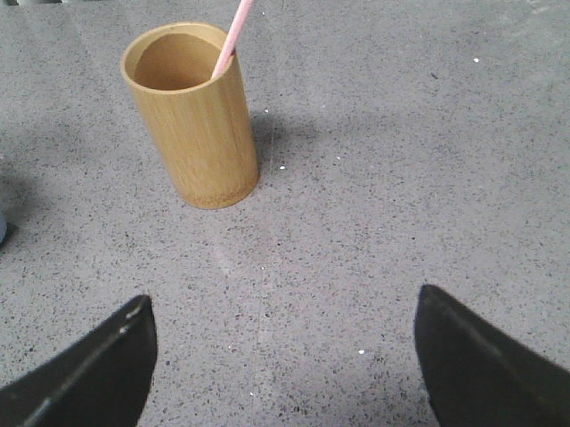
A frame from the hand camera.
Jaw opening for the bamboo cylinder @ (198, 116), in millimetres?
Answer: Around 74 mm across.
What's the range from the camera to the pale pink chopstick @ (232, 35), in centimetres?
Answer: Somewhere near 28.4 cm.
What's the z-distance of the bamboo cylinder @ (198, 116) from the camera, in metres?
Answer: 0.296 m.
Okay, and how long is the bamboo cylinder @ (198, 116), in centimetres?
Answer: About 14.6 cm, I think.
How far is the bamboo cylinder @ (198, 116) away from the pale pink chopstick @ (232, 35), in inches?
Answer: Somewhere around 2.3 in.
